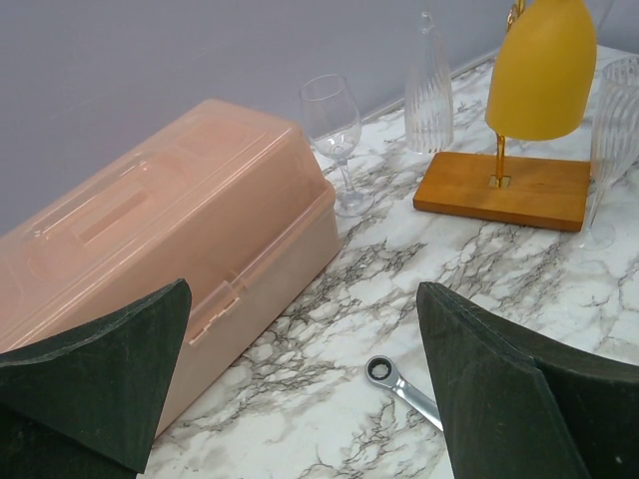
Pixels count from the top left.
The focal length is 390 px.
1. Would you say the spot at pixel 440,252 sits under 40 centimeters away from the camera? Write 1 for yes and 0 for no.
0
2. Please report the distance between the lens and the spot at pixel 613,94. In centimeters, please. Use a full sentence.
The spot at pixel 613,94 lies at roughly 60.9 centimeters from the camera.
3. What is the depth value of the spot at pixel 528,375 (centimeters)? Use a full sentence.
Relative to the camera, the spot at pixel 528,375 sits at a depth of 7.1 centimeters.
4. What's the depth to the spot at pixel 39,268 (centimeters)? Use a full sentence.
From where the picture was taken, the spot at pixel 39,268 is about 36.2 centimeters away.
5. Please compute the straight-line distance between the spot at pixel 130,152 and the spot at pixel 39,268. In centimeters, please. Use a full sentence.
The spot at pixel 39,268 lies at a distance from the spot at pixel 130,152 of about 17.3 centimeters.
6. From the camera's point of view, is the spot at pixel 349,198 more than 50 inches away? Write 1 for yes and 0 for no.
0
